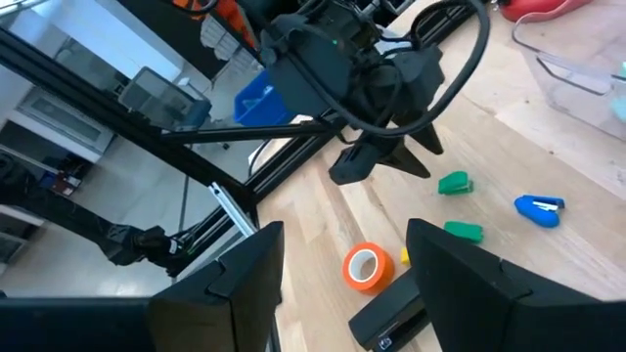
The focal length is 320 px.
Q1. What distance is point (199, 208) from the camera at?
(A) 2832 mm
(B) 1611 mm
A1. A

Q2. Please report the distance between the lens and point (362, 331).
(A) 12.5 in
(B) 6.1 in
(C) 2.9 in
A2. A

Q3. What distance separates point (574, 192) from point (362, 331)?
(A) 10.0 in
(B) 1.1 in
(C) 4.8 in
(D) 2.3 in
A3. A

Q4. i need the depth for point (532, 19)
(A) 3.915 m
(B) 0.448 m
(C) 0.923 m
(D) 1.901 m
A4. B

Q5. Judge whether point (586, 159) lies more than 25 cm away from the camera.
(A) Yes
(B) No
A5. A

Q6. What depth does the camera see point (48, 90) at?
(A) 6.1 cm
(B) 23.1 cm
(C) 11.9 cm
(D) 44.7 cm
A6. D

